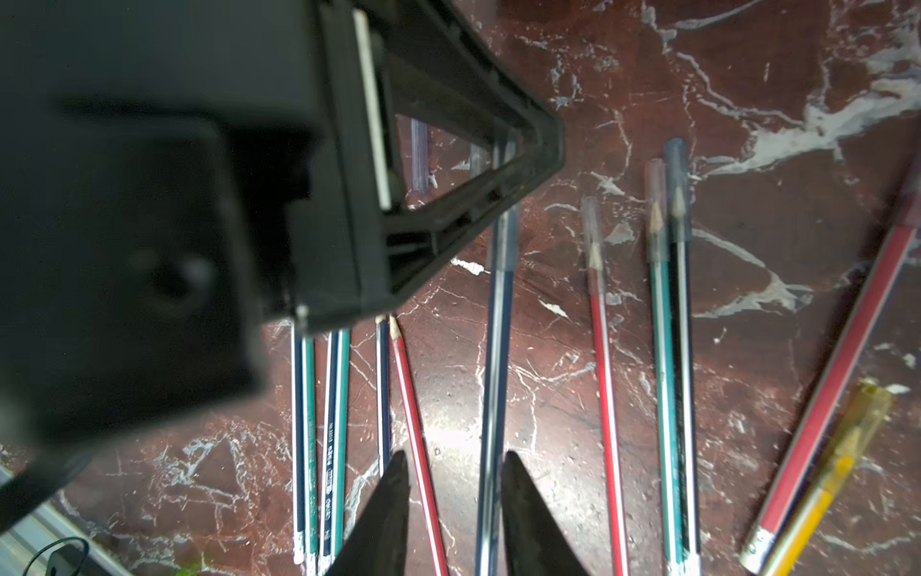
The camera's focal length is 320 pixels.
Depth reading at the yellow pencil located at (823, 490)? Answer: around 0.141 m
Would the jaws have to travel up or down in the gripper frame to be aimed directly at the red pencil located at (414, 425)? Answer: down
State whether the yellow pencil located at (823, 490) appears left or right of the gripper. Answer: right
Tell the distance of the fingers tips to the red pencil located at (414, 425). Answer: around 0.105 m
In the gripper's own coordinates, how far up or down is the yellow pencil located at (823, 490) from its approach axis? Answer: 0.050 m down
